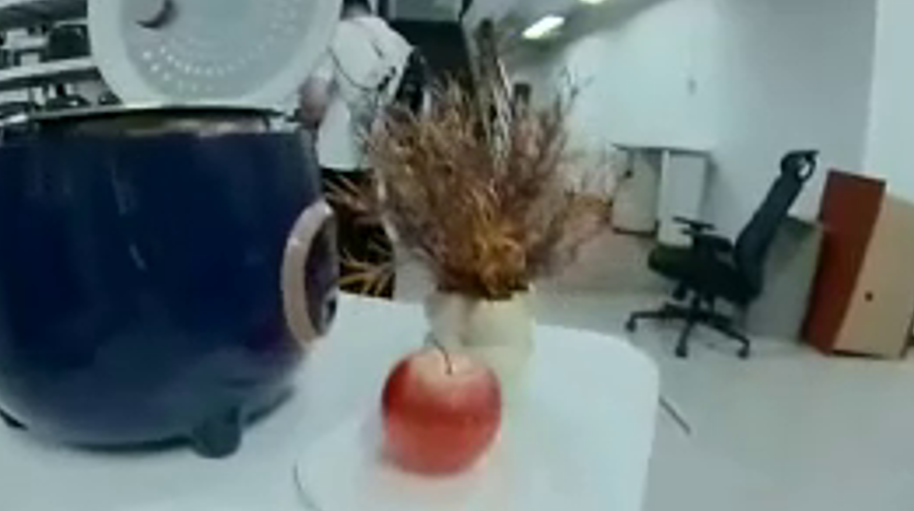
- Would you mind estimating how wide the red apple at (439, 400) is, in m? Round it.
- Probably around 0.07 m.
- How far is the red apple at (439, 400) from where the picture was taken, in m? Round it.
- 0.31 m.
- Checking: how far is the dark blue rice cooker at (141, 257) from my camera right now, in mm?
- 272 mm or so.
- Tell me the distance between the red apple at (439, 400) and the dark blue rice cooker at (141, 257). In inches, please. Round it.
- I get 7 in.
